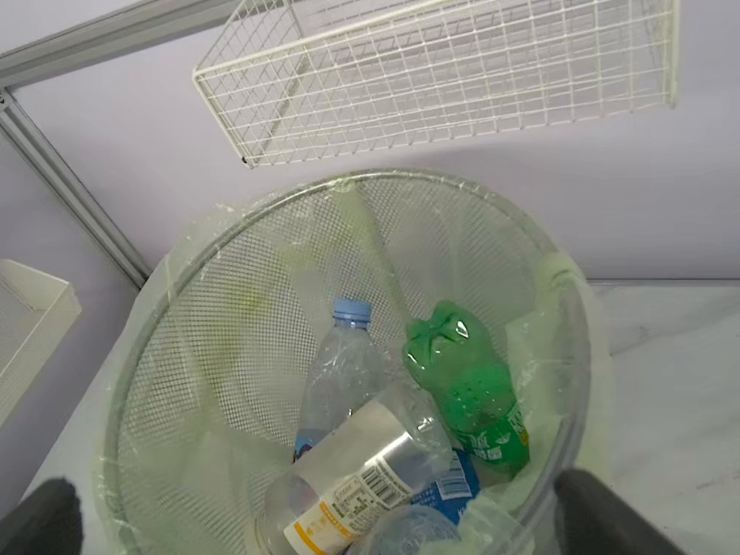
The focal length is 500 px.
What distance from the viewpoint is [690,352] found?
511mm

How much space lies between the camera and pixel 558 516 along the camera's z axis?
0.105 m

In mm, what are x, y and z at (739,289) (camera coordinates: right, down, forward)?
(351, 6, 533)

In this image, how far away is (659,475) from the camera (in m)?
0.459

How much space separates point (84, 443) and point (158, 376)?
0.452 metres

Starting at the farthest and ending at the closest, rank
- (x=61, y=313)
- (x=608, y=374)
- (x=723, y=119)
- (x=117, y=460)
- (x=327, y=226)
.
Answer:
(x=61, y=313)
(x=723, y=119)
(x=327, y=226)
(x=117, y=460)
(x=608, y=374)

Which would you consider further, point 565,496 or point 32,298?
point 32,298

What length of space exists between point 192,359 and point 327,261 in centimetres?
12.3

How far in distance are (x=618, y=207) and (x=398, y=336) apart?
259mm

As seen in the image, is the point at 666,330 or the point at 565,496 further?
the point at 666,330

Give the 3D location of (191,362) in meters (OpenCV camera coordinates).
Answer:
(-0.129, 0.055, 0.351)

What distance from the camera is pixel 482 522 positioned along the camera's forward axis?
7.87 inches

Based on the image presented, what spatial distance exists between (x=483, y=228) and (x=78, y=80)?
21.29 inches

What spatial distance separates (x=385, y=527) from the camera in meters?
0.330

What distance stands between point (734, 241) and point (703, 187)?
0.241ft

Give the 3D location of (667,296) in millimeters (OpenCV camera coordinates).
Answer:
(295, 14, 549)

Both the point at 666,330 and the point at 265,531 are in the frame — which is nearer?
the point at 265,531

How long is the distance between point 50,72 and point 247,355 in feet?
1.508

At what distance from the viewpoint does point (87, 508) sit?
596 millimetres

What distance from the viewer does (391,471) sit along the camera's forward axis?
0.326 meters

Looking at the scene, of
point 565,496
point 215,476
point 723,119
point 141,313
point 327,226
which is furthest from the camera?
point 723,119

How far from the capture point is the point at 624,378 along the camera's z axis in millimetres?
515

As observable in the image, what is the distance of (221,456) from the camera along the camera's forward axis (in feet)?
1.168
